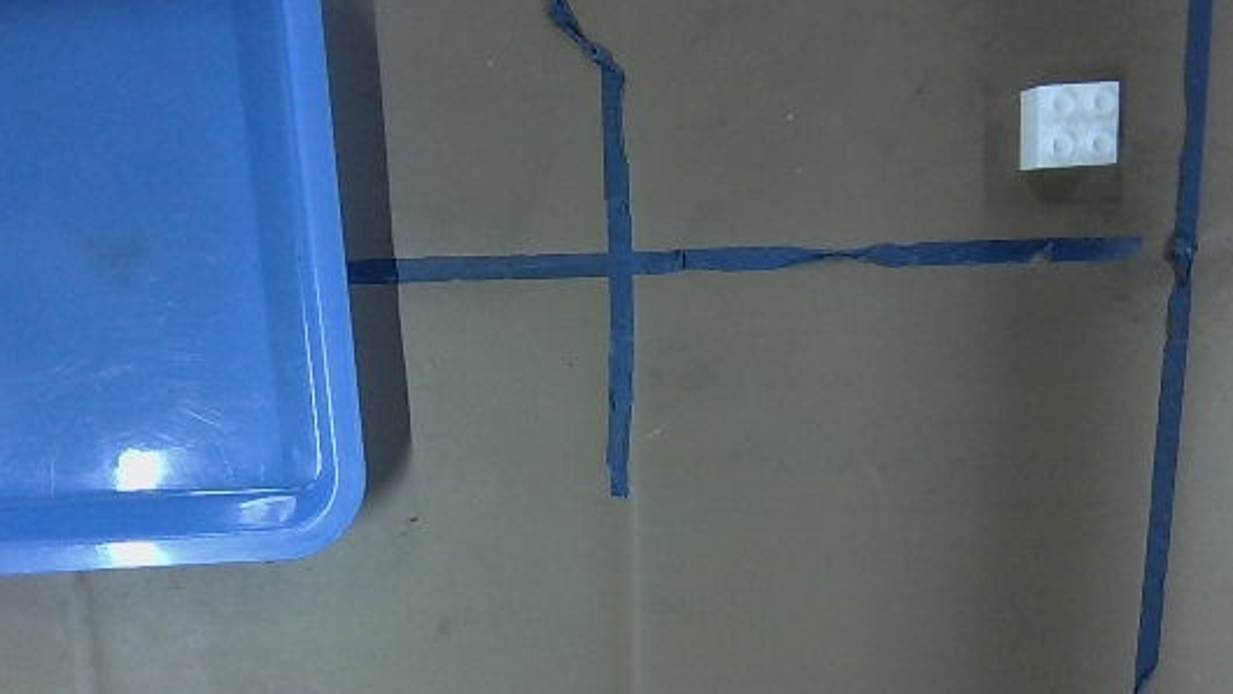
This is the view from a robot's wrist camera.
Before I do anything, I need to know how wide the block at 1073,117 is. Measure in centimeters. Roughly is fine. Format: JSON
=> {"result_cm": 4}
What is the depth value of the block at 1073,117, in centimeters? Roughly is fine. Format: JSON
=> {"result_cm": 43}
